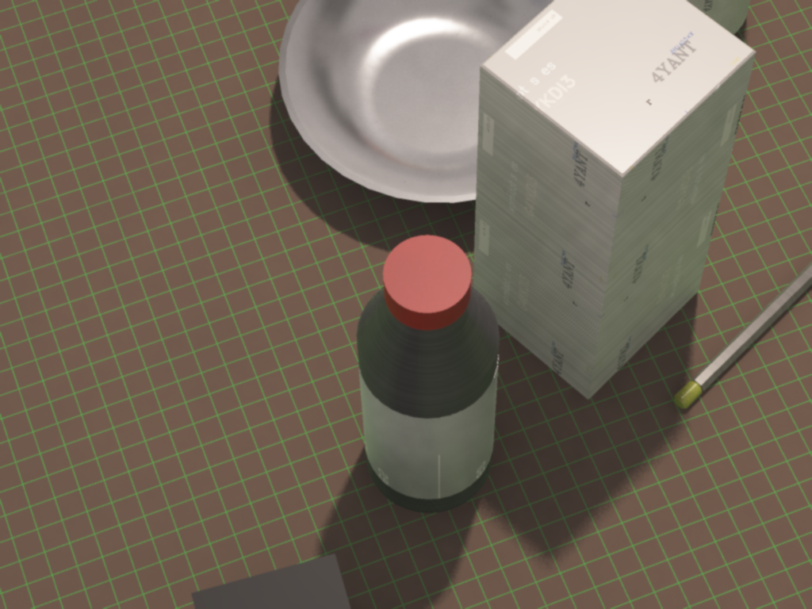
The camera depth at point [781, 446] is 32.5 inches.
From where the picture was taken, the box located at [602, 174] is about 27.1 inches away.
Straight-line distance, the bowl located at [396, 87] to point [611, 496]: 8.4 inches.
The camera sees the bottle located at [428, 378] at a depth of 28.0 inches.
